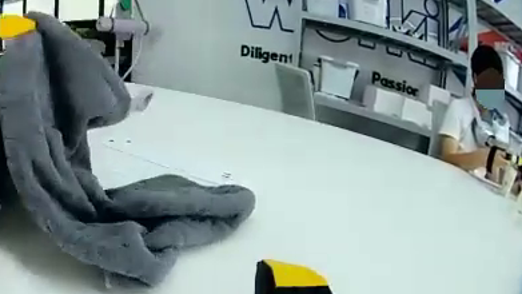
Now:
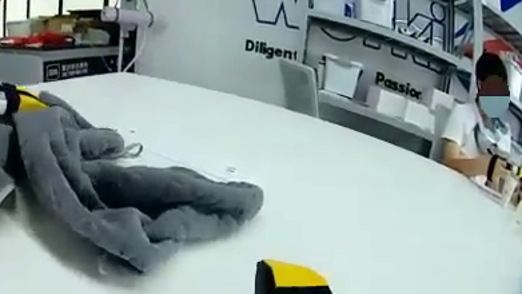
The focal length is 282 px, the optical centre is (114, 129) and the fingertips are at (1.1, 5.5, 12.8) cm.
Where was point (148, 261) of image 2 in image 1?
[144, 270]
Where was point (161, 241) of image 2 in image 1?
[161, 250]
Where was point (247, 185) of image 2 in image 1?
[239, 188]
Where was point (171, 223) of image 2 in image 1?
[169, 232]
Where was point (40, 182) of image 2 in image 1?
[31, 196]
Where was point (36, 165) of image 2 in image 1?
[27, 180]
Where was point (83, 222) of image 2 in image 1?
[78, 232]
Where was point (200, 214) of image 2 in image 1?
[194, 221]
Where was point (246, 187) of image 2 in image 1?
[238, 191]
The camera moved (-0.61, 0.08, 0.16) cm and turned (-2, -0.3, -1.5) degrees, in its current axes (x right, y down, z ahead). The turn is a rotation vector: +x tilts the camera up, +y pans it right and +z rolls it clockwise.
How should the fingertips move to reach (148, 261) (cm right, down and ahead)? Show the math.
In image 1: (144, 270)
Lens distortion: too large to triangulate
Depth by eye ≈ 20.4 cm
Right of the camera ≈ 2.7 cm
Down from the camera ≈ 10.4 cm
Offset = (right, down, depth) − fingertips = (2.7, 10.4, 20.4) − (1.1, 5.5, 12.8) = (1.6, 4.9, 7.6) cm
Between the fingers? no
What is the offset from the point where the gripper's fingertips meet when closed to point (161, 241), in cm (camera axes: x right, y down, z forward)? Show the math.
In image 1: (161, 250)
Lens distortion: small
Corrected for the turn = (161, 250) rotated by (2, 0.3, 1.5) degrees = (159, 240)
Shift in x = 159 − 161 = -2 px, too small to triangulate
Depth by eye ≈ 24.3 cm
Right of the camera ≈ 4.3 cm
Down from the camera ≈ 10.3 cm
Offset = (right, down, depth) − fingertips = (4.3, 10.3, 24.3) − (1.1, 5.5, 12.8) = (3.2, 4.8, 11.5) cm
Between the fingers? no
